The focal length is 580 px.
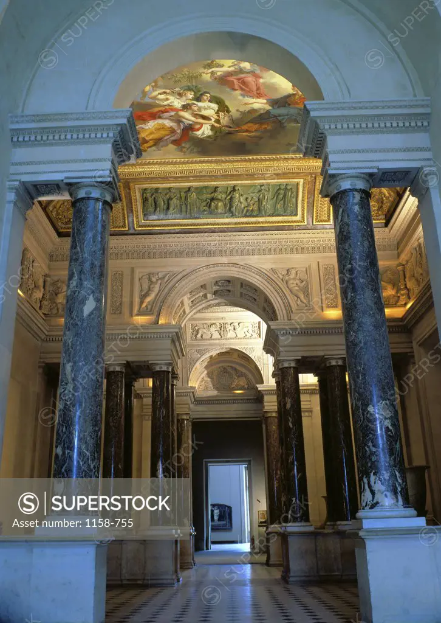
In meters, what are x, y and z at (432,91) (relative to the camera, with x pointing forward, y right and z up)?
(7.59, 2.78, 2.88)

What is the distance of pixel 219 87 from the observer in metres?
11.3

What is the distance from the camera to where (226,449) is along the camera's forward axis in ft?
75.2

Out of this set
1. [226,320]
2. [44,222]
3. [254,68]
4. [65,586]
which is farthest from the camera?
[226,320]

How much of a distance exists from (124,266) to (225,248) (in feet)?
8.27

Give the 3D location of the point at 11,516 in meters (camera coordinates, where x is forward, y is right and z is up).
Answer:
(12.14, -4.38, -4.31)

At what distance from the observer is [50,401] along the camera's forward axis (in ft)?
47.2

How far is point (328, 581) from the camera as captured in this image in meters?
11.6

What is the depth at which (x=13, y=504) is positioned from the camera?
12320 mm

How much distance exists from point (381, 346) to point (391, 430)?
3.22 ft

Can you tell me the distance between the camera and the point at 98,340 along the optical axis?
7.04m

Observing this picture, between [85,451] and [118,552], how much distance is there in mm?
6330

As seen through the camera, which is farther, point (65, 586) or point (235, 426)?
point (235, 426)

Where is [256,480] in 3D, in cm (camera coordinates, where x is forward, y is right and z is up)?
(2233, 140, -653)

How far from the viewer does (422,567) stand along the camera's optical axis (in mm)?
5871

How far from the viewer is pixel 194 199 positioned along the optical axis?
46.3 feet

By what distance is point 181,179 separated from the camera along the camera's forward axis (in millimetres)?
13641

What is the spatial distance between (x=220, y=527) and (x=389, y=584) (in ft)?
88.6

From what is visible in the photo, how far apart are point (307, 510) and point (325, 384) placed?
3.40 metres

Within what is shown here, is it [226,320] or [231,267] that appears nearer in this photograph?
[231,267]

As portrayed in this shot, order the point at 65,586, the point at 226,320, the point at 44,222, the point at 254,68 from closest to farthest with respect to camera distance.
1. the point at 65,586
2. the point at 254,68
3. the point at 44,222
4. the point at 226,320

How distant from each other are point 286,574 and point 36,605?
24.2 ft

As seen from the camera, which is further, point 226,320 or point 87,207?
point 226,320
